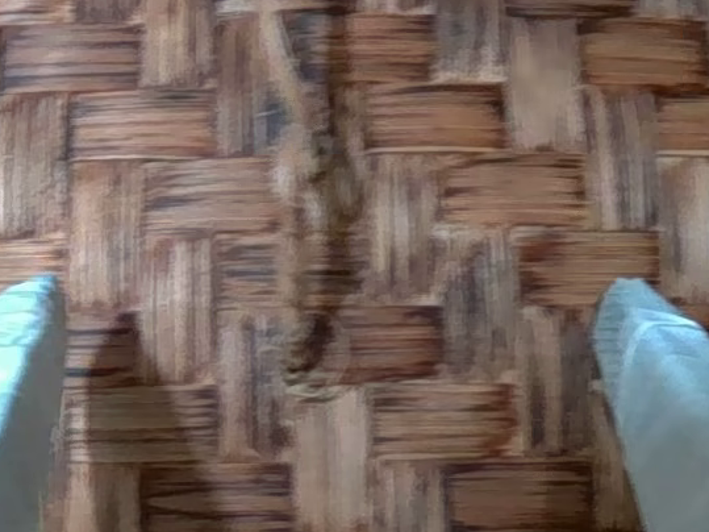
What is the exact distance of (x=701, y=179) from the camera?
0.161 metres

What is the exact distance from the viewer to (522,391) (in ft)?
0.496

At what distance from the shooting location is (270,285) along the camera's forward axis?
0.151 metres

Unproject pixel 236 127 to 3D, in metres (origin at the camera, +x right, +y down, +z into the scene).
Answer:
(-0.022, -0.025, 0.155)

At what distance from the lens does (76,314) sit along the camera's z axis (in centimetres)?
15.0

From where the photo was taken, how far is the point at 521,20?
16.2 cm

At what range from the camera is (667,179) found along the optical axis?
16.0 centimetres

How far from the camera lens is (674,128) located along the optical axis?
16.2 centimetres

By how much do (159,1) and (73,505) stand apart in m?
0.094

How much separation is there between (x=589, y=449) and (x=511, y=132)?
5.8cm

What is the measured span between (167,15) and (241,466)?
0.084 metres

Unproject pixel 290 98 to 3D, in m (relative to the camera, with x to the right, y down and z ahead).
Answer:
(-0.012, -0.030, 0.156)

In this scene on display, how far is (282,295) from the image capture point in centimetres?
15.1

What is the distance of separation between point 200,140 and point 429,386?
0.060m

